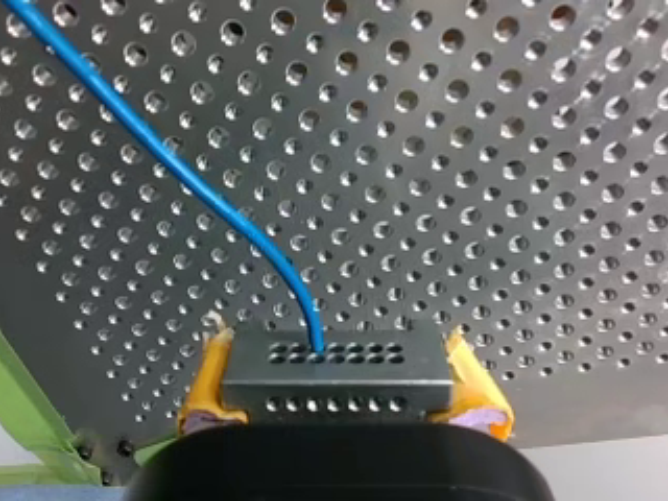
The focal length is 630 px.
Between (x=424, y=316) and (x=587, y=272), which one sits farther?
(x=424, y=316)

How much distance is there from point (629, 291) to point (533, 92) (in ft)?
0.397

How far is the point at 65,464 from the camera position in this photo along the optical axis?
0.424 meters

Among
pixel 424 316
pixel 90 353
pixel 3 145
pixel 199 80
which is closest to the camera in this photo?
pixel 199 80

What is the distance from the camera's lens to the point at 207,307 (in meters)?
0.329

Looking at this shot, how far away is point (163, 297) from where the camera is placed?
0.330 m

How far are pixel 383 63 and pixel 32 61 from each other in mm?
139

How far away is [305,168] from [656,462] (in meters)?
0.303

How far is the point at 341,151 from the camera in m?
0.271

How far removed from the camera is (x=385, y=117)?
261 mm

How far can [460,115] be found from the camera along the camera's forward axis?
10.21 inches

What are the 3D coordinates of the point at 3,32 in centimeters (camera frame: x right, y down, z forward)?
(-12.8, -8.5, 24.6)

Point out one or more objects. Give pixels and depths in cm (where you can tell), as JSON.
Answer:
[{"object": "grey perforated connector", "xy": [372, 395], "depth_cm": 11.1}, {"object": "blue cable", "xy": [170, 161]}]

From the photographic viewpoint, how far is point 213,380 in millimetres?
118

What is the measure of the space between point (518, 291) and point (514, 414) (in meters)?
0.097

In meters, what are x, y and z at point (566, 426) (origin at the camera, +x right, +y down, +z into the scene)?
(0.139, 0.106, 0.376)

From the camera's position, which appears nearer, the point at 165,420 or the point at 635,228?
the point at 635,228

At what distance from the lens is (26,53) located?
0.250 metres
